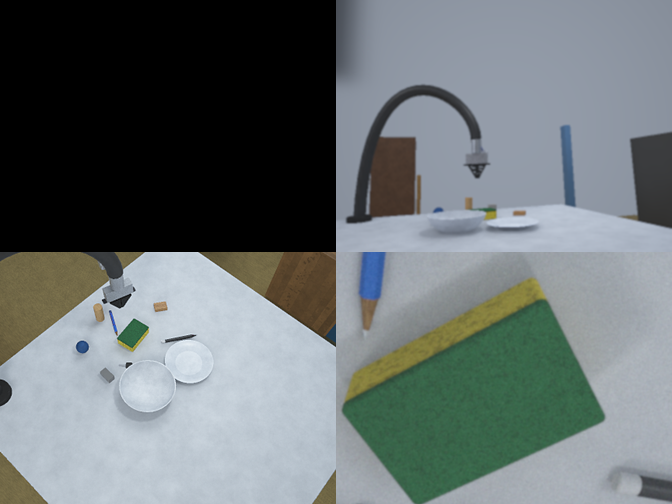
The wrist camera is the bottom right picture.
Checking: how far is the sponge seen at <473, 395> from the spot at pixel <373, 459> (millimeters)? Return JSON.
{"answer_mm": 86}

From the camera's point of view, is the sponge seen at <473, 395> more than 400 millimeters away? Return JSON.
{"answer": false}

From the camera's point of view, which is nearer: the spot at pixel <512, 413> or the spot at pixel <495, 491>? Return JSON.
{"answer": "spot at pixel <512, 413>"}

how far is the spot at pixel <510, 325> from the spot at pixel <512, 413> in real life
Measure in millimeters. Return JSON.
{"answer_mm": 42}

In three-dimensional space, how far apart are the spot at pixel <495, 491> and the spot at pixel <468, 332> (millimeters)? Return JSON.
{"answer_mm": 112}

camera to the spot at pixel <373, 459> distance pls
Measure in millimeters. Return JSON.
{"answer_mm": 282}

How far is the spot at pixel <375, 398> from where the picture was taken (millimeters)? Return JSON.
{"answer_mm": 225}

